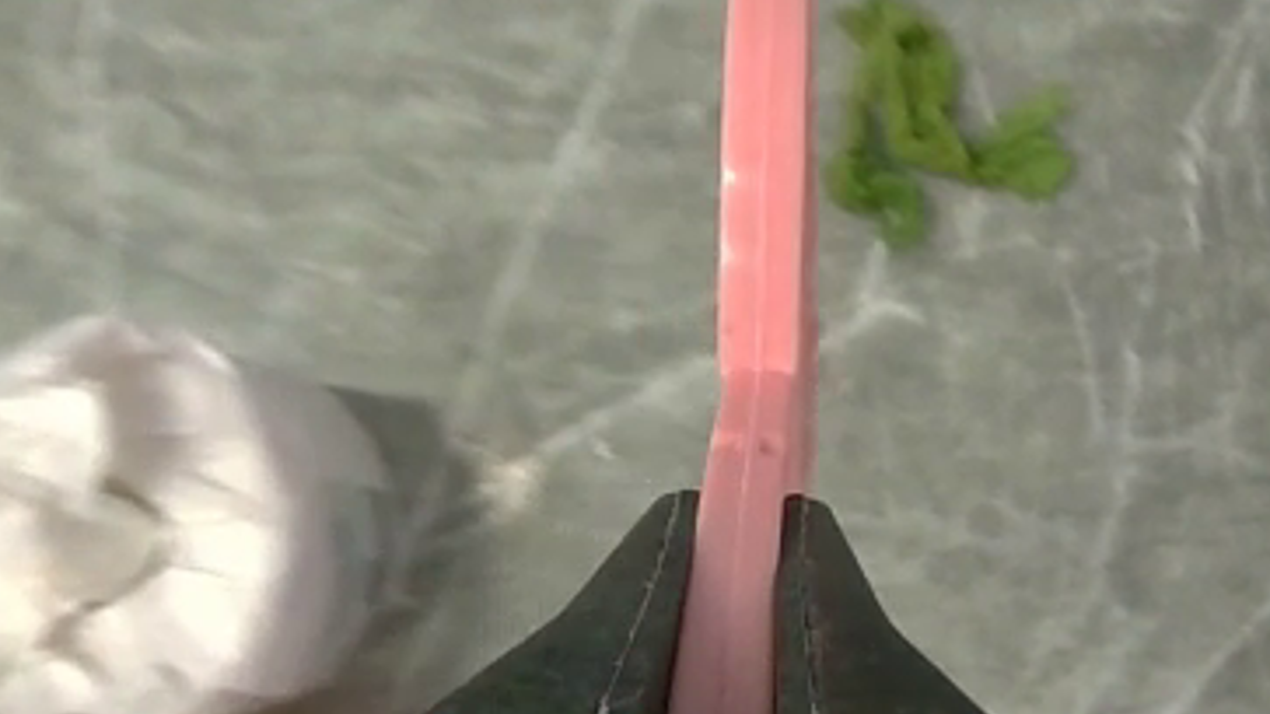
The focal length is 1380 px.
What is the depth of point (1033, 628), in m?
0.465
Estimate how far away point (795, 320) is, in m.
0.158
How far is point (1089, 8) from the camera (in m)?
0.495
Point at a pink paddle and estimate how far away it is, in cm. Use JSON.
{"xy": [757, 173], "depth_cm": 15.9}
